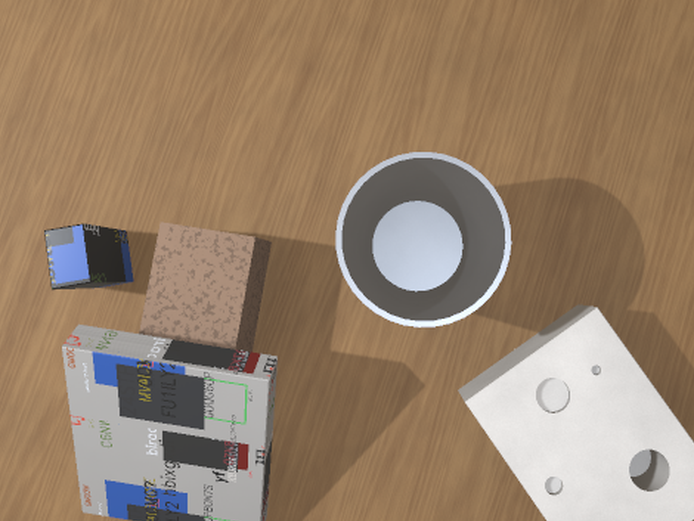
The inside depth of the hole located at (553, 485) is 0.4 centimetres.
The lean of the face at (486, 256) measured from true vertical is 9°.
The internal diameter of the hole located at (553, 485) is 1.0 centimetres.
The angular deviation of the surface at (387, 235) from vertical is 90°.
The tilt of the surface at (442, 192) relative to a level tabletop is 81°.
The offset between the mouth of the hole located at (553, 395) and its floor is 0.4 centimetres.
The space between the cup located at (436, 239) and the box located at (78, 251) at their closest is 13.7 centimetres.
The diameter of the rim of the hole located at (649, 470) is 2.3 centimetres.
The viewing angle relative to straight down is 4°.
